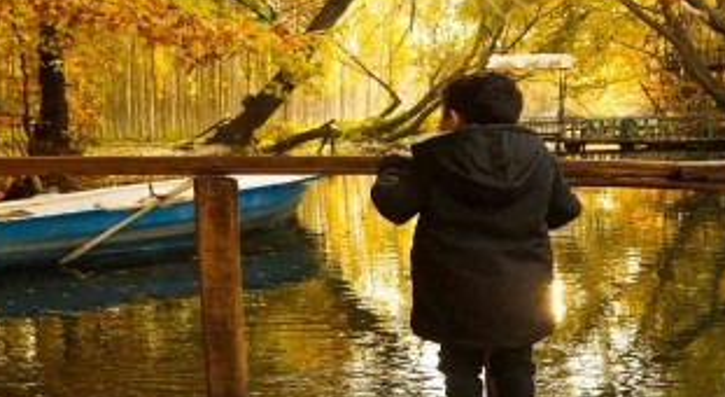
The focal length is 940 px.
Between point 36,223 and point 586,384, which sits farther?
point 36,223

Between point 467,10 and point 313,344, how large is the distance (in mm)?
26176

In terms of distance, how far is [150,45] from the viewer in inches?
390

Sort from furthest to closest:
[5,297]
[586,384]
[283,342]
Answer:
[5,297] → [283,342] → [586,384]

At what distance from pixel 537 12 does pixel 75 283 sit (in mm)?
24283

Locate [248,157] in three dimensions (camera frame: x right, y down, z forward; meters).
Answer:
(-0.51, -0.18, 4.17)

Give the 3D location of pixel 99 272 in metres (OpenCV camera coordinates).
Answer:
(-3.87, 1.08, 13.73)

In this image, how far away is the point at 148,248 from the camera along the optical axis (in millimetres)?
14547

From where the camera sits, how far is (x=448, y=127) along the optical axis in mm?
3701

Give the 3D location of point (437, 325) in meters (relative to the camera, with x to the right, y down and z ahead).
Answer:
(0.29, 0.49, 3.65)

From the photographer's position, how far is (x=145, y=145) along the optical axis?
2195cm

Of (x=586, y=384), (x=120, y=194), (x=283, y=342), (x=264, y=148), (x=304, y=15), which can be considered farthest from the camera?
(x=264, y=148)

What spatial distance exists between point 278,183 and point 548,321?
13.3 metres

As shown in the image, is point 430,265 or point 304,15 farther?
point 304,15

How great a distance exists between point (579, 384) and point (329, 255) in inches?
301

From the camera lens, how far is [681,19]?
20.0 metres

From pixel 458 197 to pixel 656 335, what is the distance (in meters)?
7.34

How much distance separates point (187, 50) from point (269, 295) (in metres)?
3.97

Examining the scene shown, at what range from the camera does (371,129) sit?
3043 centimetres

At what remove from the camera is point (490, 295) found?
140 inches

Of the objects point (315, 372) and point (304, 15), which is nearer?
point (315, 372)

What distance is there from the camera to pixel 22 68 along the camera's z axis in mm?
16225

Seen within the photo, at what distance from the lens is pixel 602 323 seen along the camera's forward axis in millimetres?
10708
